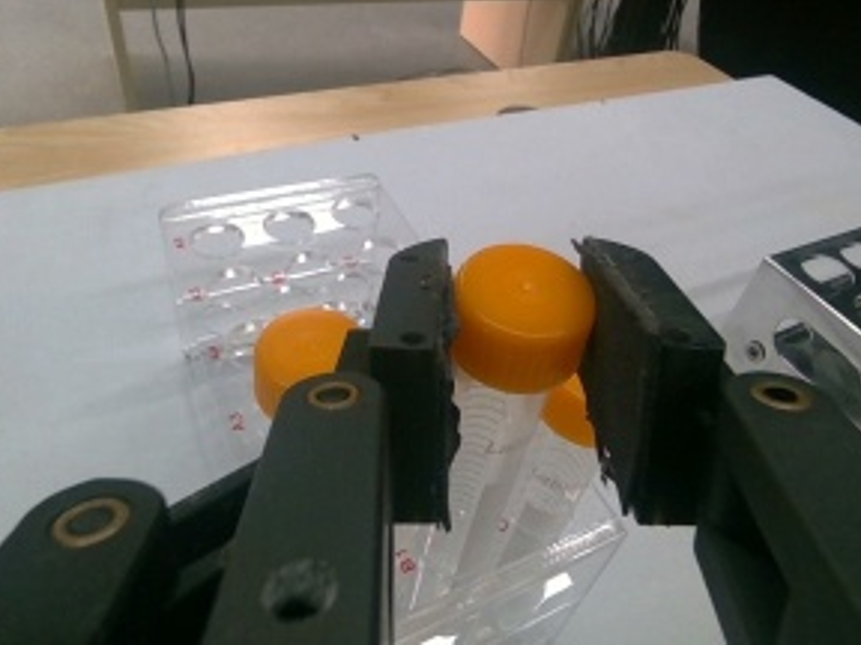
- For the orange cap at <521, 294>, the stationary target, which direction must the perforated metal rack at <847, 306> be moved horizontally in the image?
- Left.
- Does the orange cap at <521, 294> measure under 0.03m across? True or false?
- True.
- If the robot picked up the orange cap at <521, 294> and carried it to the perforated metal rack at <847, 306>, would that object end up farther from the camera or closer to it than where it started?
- Farther.
